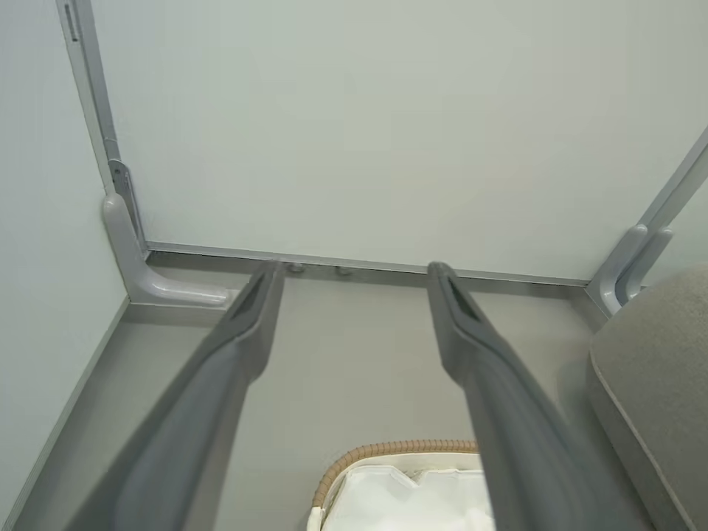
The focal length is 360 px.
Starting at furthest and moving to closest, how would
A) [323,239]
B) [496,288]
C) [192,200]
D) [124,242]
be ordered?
[496,288] > [323,239] > [192,200] > [124,242]

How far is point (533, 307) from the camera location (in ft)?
2.705

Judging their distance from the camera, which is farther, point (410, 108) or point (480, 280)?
point (480, 280)

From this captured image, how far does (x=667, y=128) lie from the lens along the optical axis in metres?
0.588

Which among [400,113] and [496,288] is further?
[496,288]

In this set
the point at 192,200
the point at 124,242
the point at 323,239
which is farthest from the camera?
the point at 323,239

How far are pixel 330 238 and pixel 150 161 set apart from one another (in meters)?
0.326

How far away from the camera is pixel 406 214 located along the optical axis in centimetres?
65.4

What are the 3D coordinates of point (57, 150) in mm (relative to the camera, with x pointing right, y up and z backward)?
(-302, 117, -344)

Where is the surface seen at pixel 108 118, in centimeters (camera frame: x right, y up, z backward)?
(-35.5, 21.3, -49.1)

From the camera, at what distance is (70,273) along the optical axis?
39.2cm

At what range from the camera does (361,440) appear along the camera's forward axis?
0.531 meters

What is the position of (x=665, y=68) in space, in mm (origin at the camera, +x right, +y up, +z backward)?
(475, 299, -523)

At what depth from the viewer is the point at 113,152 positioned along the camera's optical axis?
52.7 centimetres

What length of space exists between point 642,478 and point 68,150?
32.07 inches

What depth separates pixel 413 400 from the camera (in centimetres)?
59.6

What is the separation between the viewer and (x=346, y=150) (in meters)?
0.564

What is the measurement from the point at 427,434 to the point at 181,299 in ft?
1.425

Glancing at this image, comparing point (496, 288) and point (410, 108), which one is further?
point (496, 288)

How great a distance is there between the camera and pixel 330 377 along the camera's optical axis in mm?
600

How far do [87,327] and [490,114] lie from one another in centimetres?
64.0

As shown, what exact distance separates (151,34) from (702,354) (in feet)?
2.574

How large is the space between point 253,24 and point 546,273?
72.4 centimetres
